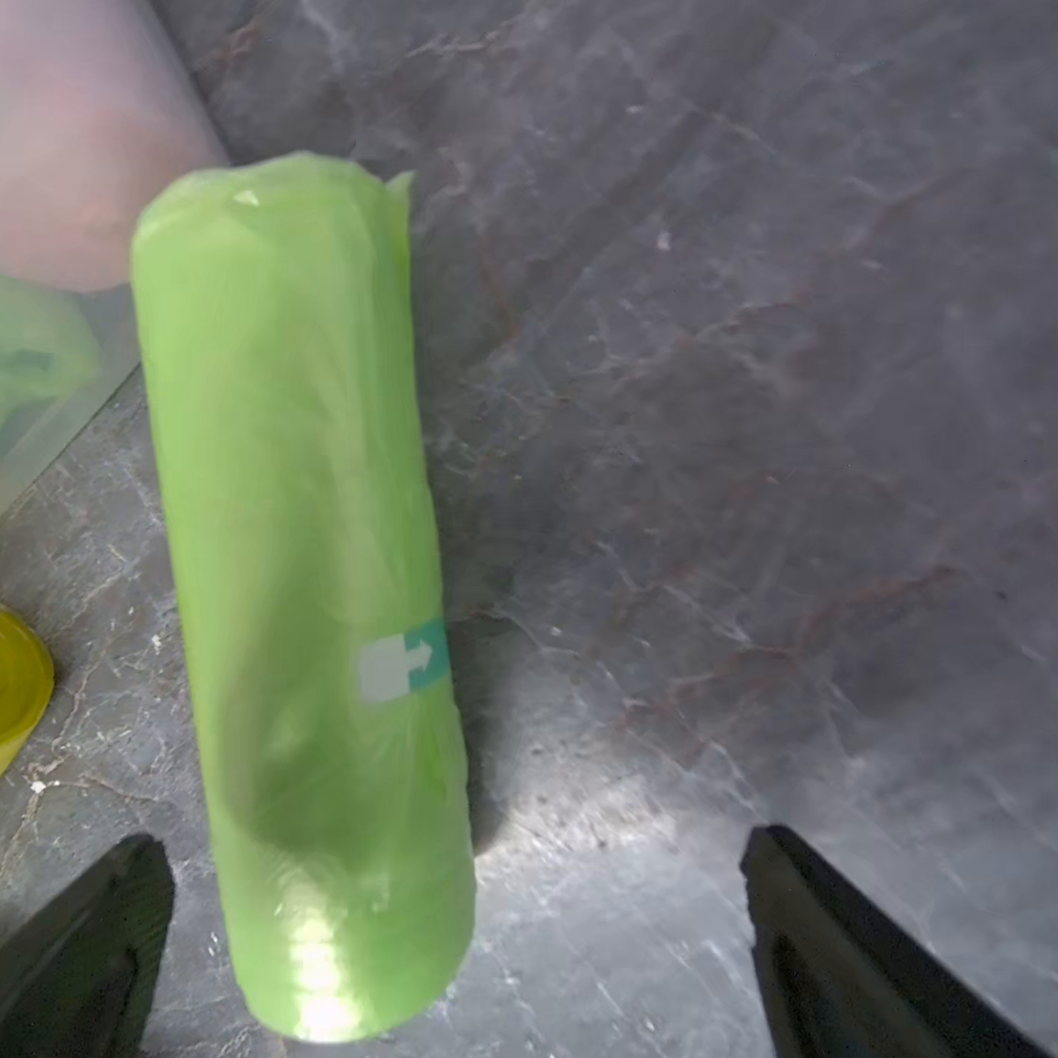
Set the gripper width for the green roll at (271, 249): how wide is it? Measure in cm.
It's about 4.7 cm across.
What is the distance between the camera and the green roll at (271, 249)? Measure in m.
Depth: 0.099 m.
